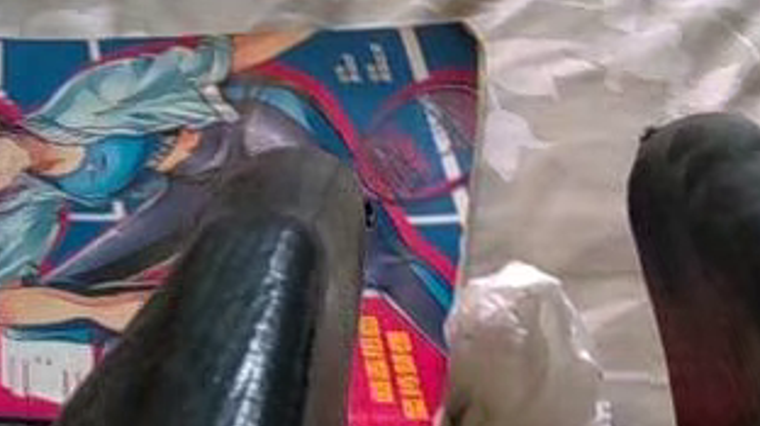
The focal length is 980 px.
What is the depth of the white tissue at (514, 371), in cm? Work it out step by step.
True size ≈ 4.0 cm
Endpoints: (449, 391), (589, 348)
Size in pixels = √((589 - 449)² + (391 - 348)²) = 146 px
Distance = focal length · true size / size in pixels = 980 · 4.0 / 146 = 26.8 cm
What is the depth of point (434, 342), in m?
0.276
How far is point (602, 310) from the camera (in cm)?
29.3
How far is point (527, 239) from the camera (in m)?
0.305
